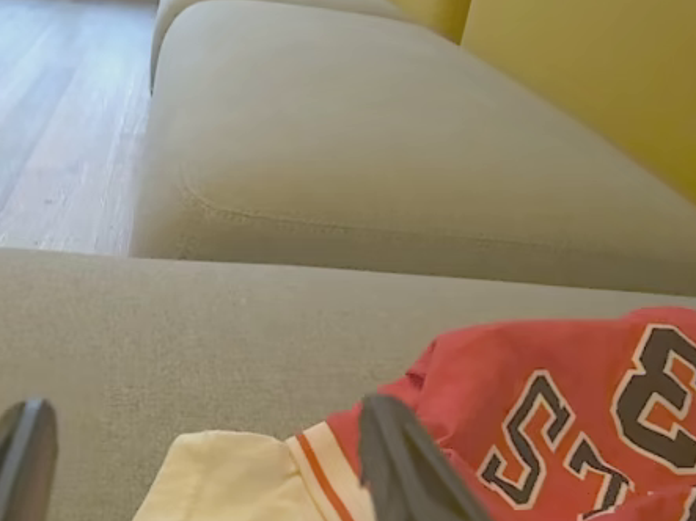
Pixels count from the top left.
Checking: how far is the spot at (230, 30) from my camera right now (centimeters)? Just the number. 119.3
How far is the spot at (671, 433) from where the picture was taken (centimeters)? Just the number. 32.3
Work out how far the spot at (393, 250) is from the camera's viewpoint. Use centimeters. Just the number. 71.8
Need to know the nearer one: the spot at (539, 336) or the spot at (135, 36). spot at (539, 336)
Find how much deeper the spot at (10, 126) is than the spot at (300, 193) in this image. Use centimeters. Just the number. 84.9
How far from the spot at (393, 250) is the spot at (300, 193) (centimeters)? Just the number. 9.8
